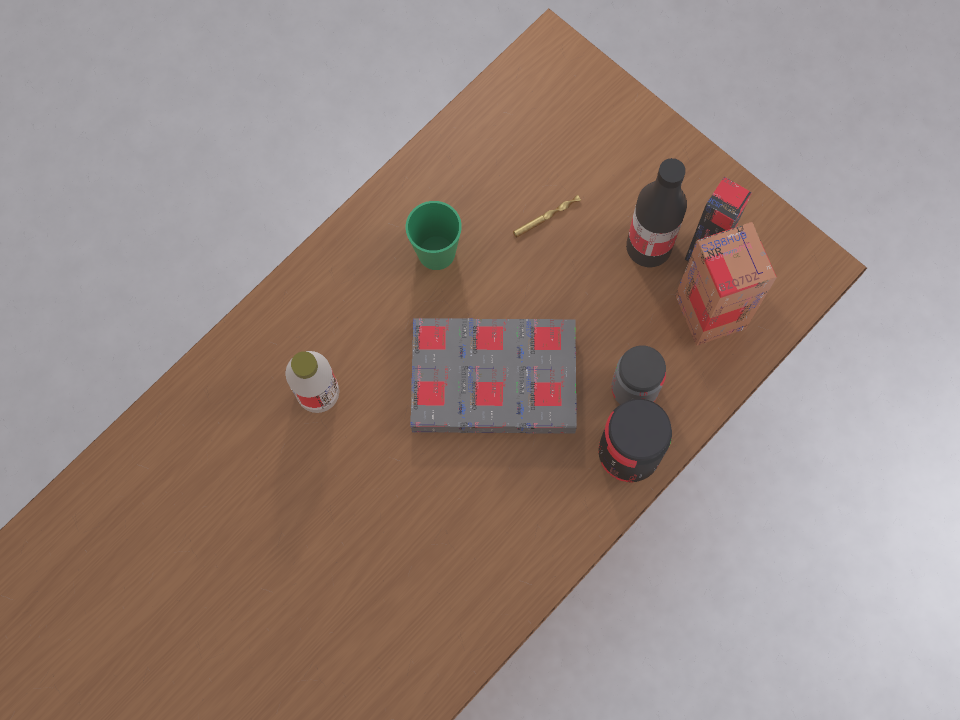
<question>Compute the depth of the box at pixel [721, 211] in camera coordinates.</question>
<answer>1.51m.</answer>
<question>Compute the depth of the bottle at pixel [658, 216] in camera coordinates.</question>
<answer>1.54m.</answer>
<question>Compute the depth of the spot at [159, 550] in camera coordinates.</question>
<answer>1.58m.</answer>
